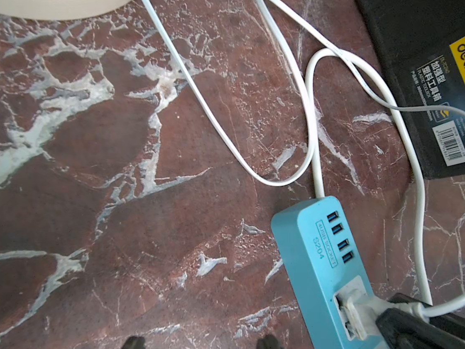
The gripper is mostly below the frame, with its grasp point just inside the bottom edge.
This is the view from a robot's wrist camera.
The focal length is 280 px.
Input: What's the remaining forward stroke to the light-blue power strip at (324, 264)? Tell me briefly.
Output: Roughly 9.6 cm.
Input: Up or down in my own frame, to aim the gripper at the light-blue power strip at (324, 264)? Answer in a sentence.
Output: Move down.
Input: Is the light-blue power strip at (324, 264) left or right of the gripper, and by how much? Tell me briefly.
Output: Approximately 9.1 cm right.
